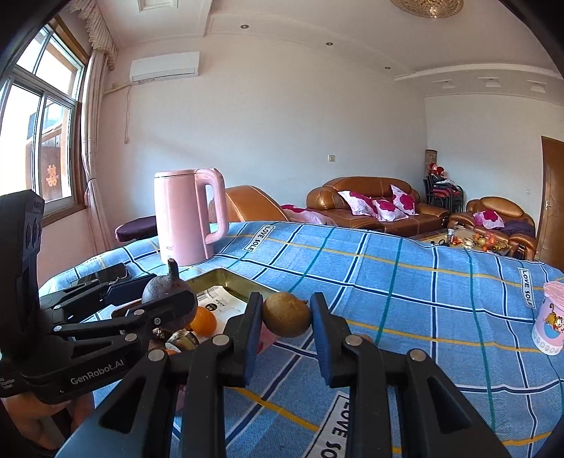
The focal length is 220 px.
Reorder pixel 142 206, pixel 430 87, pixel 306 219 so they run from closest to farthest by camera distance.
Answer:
pixel 306 219 < pixel 142 206 < pixel 430 87

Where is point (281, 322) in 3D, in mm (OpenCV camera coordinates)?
(-2, 40, 104)

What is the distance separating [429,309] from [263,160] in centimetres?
239.0

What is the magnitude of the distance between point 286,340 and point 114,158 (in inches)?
99.81

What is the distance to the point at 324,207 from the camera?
241.1 centimetres

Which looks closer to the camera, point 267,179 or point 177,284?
point 177,284

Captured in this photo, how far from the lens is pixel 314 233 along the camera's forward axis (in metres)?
0.478

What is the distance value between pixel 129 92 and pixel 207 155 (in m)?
1.302

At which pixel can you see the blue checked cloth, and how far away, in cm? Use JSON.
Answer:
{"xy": [423, 299], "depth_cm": 28.2}

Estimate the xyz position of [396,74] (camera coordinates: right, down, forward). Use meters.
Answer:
(1.928, -2.919, 2.508)

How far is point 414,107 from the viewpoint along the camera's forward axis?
302.4 cm

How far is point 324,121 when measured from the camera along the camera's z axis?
8.189 ft

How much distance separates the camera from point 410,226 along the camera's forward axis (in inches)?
88.27

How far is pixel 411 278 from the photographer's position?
0.326m

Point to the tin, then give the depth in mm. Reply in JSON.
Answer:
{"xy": [226, 278], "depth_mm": 346}

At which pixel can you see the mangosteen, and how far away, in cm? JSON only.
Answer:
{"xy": [161, 288], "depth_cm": 14.7}

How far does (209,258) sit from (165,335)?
0.278 meters

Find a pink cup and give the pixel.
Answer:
(550, 322)

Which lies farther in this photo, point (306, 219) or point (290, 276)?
point (306, 219)

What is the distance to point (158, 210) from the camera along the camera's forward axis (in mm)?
432

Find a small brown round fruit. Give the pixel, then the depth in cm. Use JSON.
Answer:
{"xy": [286, 314], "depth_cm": 10.5}

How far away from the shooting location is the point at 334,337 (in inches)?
3.18
